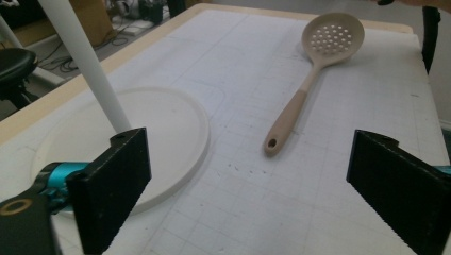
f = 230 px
[request] How much jaw opening does the light wooden handle require? Measure in cm.
[reply] 2.2
[request] Estimate the camera's range to the black stool. Measure in cm.
[reply] 93.9
[request] distance the light wooden handle near (279,132) and the black stool near (17,58)
Measure in cm.
[reply] 116.7
